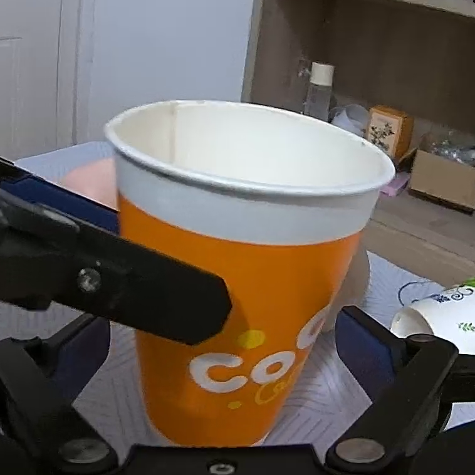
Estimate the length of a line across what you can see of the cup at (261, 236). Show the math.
Real span ≈ 11.3 cm
Edges: (242, 103), (285, 399)
Span in the image = √((285 - 242)² + (399 - 103)²) = 299 px
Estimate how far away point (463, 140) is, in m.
0.78
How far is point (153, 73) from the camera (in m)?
1.31
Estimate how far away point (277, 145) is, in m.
0.17
